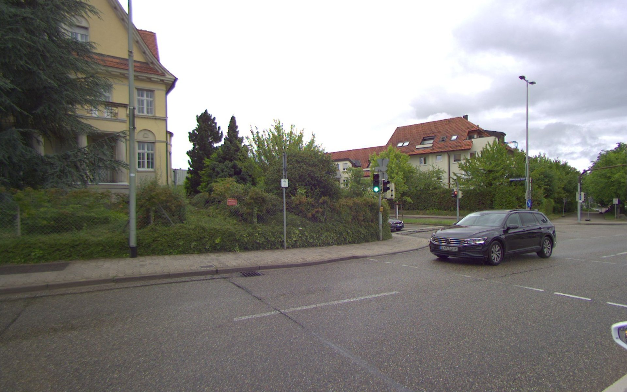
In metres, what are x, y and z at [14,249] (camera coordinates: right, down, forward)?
(-6.75, 1.10, 7.19)

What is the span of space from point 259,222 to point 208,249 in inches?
89.5

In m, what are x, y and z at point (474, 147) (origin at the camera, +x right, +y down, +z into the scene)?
(21.94, -6.81, 44.43)

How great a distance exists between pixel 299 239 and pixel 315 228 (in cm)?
81

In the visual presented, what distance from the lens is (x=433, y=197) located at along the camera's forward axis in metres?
41.4

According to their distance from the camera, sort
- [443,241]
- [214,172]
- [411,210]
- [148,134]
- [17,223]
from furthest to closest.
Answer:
[411,210], [148,134], [214,172], [443,241], [17,223]

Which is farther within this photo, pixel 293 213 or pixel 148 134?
pixel 148 134

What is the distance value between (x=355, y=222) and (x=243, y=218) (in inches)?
186

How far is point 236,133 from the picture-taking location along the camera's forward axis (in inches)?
793

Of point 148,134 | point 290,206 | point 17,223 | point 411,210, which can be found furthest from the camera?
point 411,210

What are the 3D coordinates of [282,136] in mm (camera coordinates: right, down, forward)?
(-1787, -3232, 17353)

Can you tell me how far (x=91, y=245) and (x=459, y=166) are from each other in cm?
3762

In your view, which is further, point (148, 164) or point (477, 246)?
point (148, 164)

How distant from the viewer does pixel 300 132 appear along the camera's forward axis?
1714cm

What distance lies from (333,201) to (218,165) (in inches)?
367

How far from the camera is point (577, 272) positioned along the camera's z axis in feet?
24.1

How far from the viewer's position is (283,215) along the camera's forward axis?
1175cm

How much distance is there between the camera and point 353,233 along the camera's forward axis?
13.0 metres

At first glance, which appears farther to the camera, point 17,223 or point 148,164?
point 148,164

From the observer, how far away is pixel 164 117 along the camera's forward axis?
69.2ft

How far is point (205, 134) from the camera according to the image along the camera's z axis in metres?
22.5

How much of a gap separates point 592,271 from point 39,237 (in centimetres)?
1278

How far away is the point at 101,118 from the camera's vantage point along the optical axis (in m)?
17.4
